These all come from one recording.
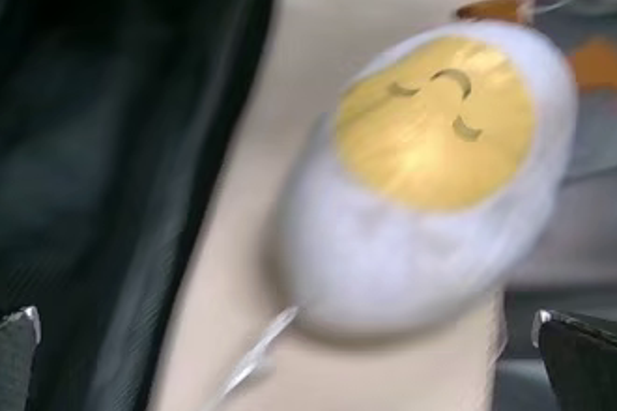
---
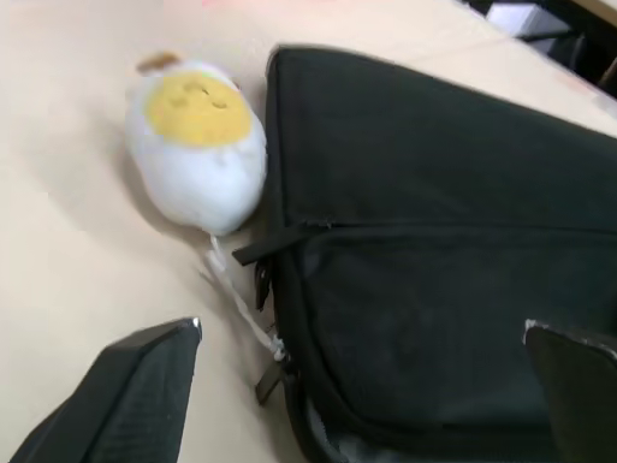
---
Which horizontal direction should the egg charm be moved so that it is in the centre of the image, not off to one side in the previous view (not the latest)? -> Left
